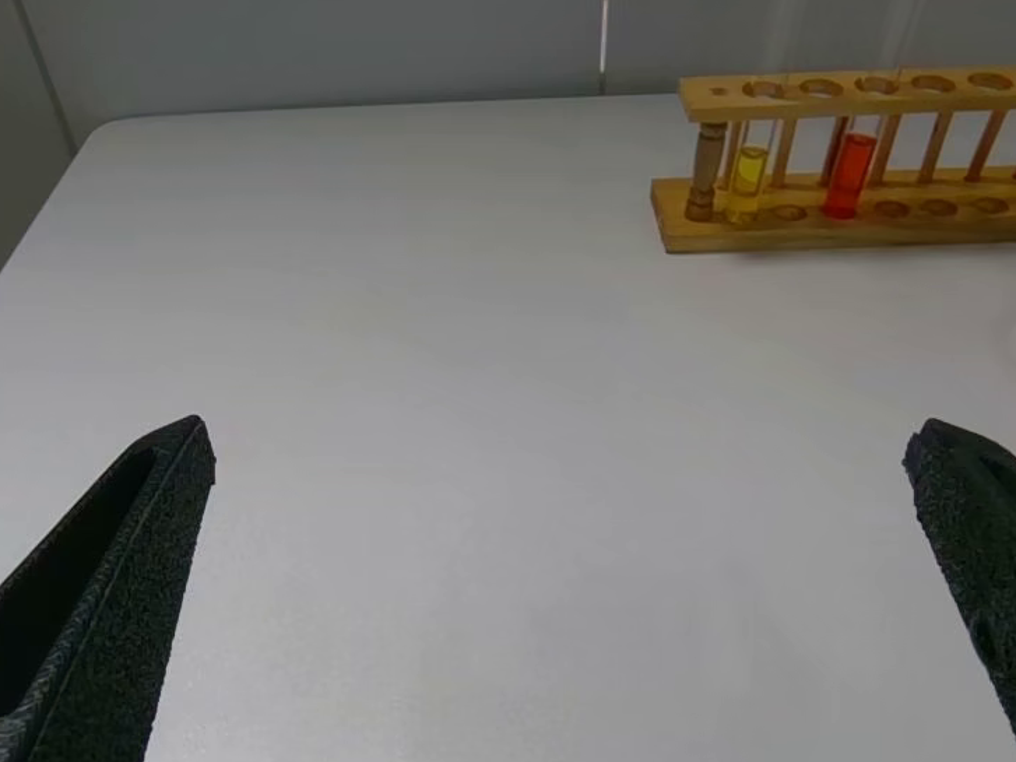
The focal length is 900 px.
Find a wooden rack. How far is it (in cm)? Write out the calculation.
Pixel: (927, 203)
Edges: (921, 68), (927, 242)
Size in the image = sqrt((927 - 921)^2 + (242 - 68)^2) = 174 px
Actual size ≈ 9.1 cm
Depth = focal length * actual size / size in the image = 900 * 9.1 / 174 = 47.1 cm
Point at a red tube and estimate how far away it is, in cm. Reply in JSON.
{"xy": [860, 144], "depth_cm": 49.4}
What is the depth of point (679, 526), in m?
0.367
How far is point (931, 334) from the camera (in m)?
0.449
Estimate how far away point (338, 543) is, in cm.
36.8
